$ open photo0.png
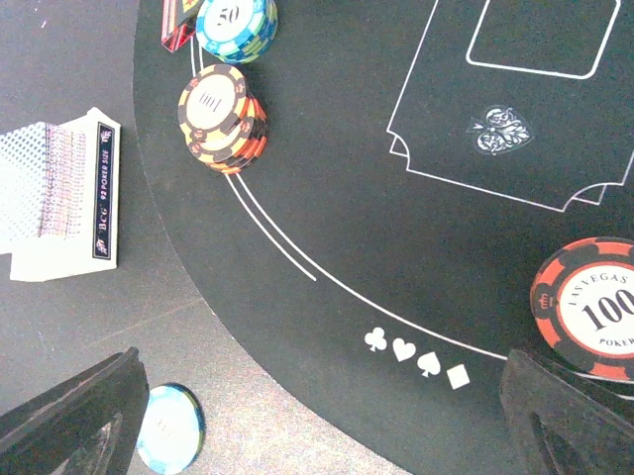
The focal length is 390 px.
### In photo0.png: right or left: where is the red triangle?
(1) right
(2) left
2

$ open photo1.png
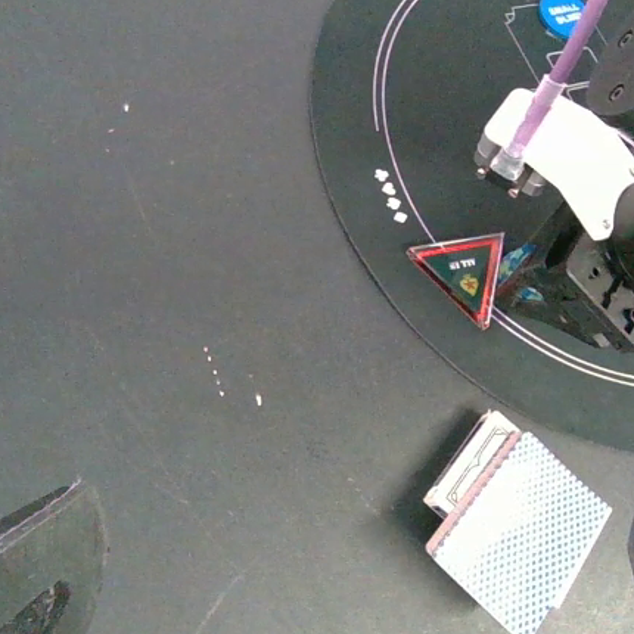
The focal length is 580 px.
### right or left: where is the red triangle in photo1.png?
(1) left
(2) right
2

